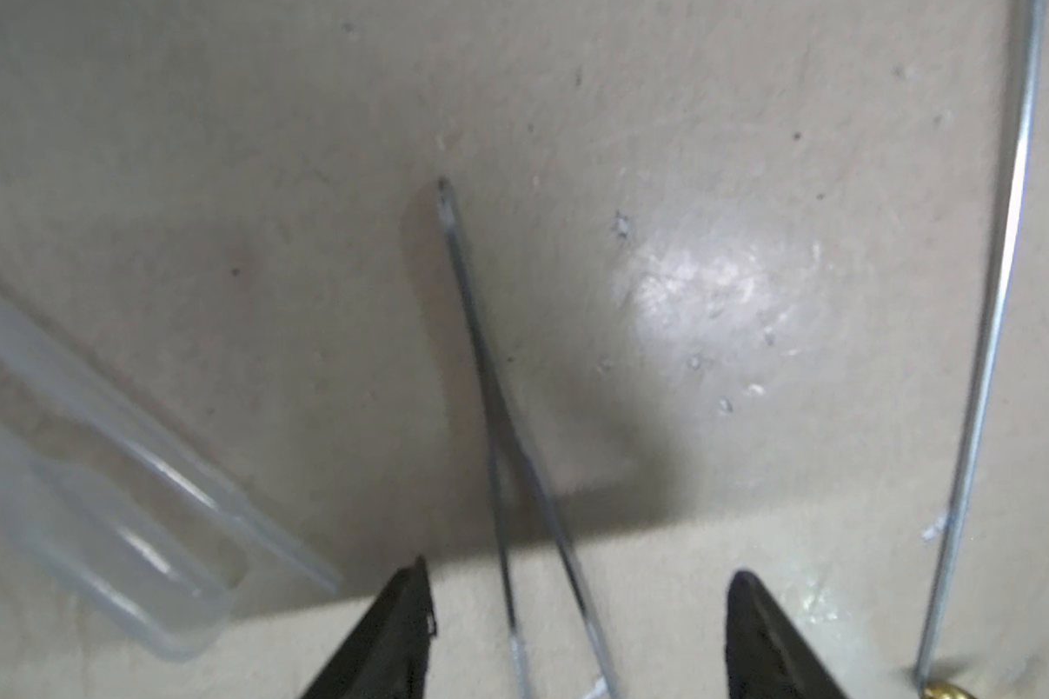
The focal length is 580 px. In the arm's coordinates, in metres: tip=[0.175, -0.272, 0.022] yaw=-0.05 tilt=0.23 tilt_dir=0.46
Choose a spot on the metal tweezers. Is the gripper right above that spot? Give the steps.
Metal tweezers: at (503, 441)
Going straight down, the gripper lands at: (558, 549)
Offset right in the image ≈ -0.009 m
Offset up in the image ≈ 0.024 m
Image right, in the arm's axes = (cos(yaw), sin(yaw)) = (cos(-0.05), sin(-0.05)) = (0.999, -0.050)
Image up, in the arm's axes = (-sin(yaw), cos(yaw)) = (0.050, 0.999)
Move = offset right × image right + offset up × image up = -0.009 × (0.999, -0.050) + 0.024 × (0.050, 0.999) = (-0.008, 0.024) m
New position = tip + move = (0.175, -0.272) + (-0.008, 0.024) = (0.167, -0.248) m
Length of the move = √((-0.008)² + 0.024²) = 0.025 m
Lined up (within 0.02 m)? 0.025 ≥ 0.02, so no
